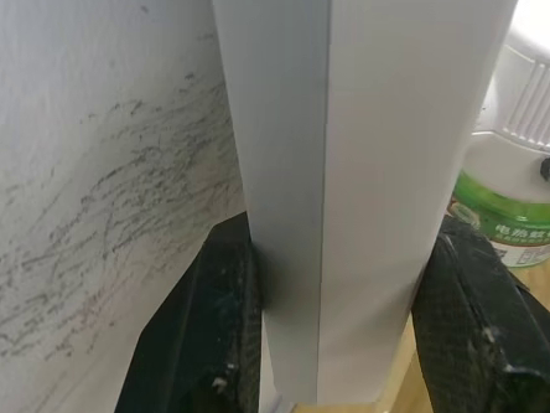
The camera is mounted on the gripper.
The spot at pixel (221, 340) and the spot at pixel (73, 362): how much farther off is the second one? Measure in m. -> 0.040 metres
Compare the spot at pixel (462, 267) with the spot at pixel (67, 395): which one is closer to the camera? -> the spot at pixel (462, 267)
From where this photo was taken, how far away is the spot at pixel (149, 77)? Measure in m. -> 0.082 metres
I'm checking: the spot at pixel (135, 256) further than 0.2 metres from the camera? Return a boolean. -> false
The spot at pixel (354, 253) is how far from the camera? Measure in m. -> 0.071 metres
